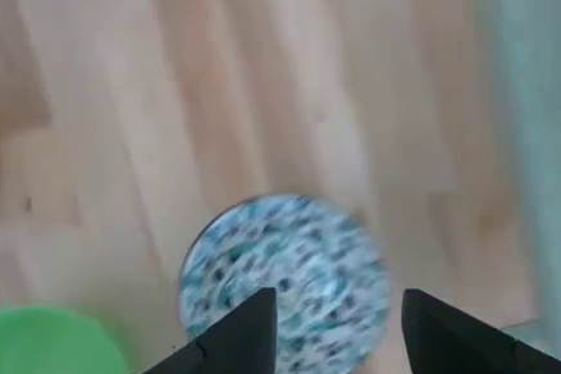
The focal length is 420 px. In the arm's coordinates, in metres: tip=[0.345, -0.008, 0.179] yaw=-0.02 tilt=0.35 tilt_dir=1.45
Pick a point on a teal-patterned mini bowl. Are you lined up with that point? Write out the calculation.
Teal-patterned mini bowl: pixel (286, 243)
Where the gripper would land: (308, 262)
Gap right in the picture ≈ -0.014 m
Gap up in the picture ≈ 0.012 m
Picture right, in the arm's axes = (cos(yaw), sin(yaw)) = (cos(-0.02), sin(-0.02)) = (1.000, -0.020)
Picture up, in the arm's axes = (-sin(yaw), cos(yaw)) = (0.020, 1.000)
Move = gap right × picture right + gap up × picture up = -0.014 × (1.000, -0.020) + 0.012 × (0.020, 1.000) = (-0.014, 0.012) m
Target = tip + move = (0.345, -0.008) + (-0.014, 0.012) = (0.331, 0.004) m
Length of the move = √((-0.014)² + 0.012²) = 0.018 m
Lined up (within 0.02 m)? 0.018 < 0.02, so yes
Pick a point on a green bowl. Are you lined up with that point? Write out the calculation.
Green bowl: pixel (37, 347)
Where the gripper would land: (308, 262)
Gap right in the picture ≈ -0.189 m
Gap up in the picture ≈ -0.063 m
Picture right, in the arm's axes = (cos(yaw), sin(yaw)) = (cos(-0.02), sin(-0.02)) = (1.000, -0.020)
Picture up, in the arm's axes = (-sin(yaw), cos(yaw)) = (0.020, 1.000)
Move = gap right × picture right + gap up × picture up = -0.189 × (1.000, -0.020) + (-0.063) × (0.020, 1.000) = (-0.190, -0.059) m
Target = tip + move = (0.345, -0.008) + (-0.190, -0.059) = (0.155, -0.067) m
Length of the move = √((-0.190)² + (-0.059)²) = 0.199 m
Lined up (within 0.02 m)? 0.199 ≥ 0.02, so no
